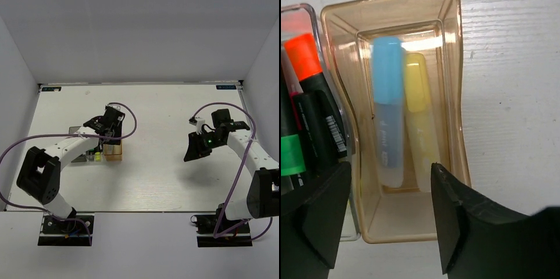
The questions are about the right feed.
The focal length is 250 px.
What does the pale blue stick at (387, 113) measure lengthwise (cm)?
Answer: ~12.7cm
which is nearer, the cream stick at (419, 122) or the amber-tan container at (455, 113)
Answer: The amber-tan container
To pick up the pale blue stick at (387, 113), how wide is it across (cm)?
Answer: ~2.4cm
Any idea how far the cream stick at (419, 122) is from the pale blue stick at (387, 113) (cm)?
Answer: ~3.4cm
